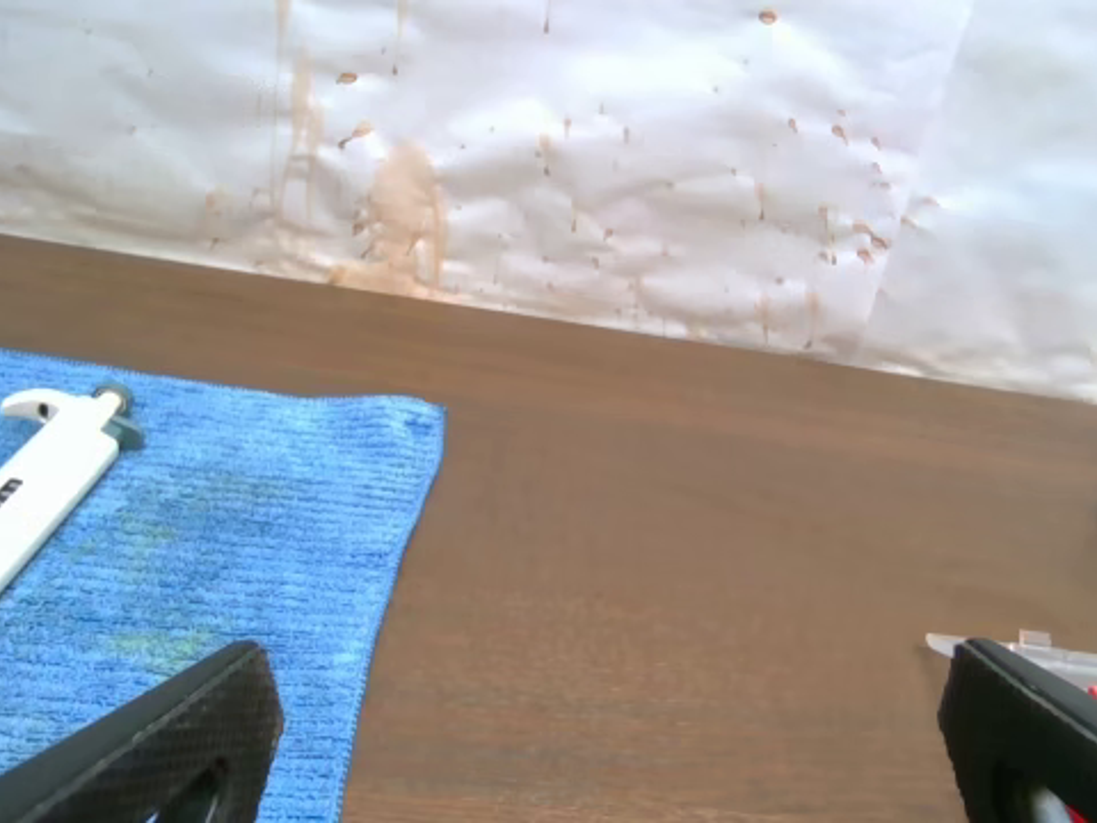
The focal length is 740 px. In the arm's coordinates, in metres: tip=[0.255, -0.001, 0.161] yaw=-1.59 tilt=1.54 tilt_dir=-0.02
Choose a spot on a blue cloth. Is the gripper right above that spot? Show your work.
Blue cloth: pixel (229, 540)
Where the gripper would land: below the picture
Offset right in the picture ≈ -0.149 m
Offset up in the picture ≈ 0.184 m
Picture right, in the arm's axes = (cos(yaw), sin(yaw)) = (cos(-1.59), sin(-1.59)) = (-0.019, -1.000)
Picture up, in the arm's axes = (-sin(yaw), cos(yaw)) = (1.000, -0.019)
Move = offset right × picture right + offset up × picture up = -0.149 × (-0.019, -1.000) + 0.184 × (1.000, -0.019) = (0.187, 0.146) m
Target = tip + move = (0.255, -0.001) + (0.187, 0.146) = (0.442, 0.145) m
Length of the move = √(0.187² + 0.146²) = 0.237 m
Lined up (within 0.02 m)? 0.237 ≥ 0.02, so no
